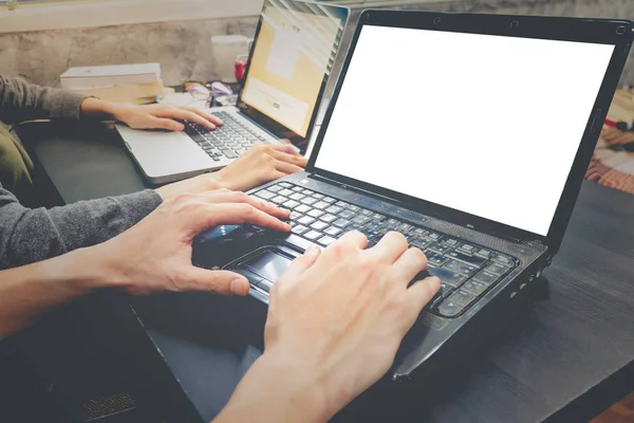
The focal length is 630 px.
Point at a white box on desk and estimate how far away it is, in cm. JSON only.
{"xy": [110, 76], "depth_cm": 114.2}
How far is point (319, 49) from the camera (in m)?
0.96
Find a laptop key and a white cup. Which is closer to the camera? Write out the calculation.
Laptop key: at (468, 258), depth ≈ 58.7 cm
White cup: at (228, 54), depth ≈ 134.1 cm
Comparison: 58.7 < 134.1
Closer: laptop key
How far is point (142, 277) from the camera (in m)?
0.60
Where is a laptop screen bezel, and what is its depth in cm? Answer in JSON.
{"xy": [497, 29], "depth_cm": 66.7}
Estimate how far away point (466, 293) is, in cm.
54.5
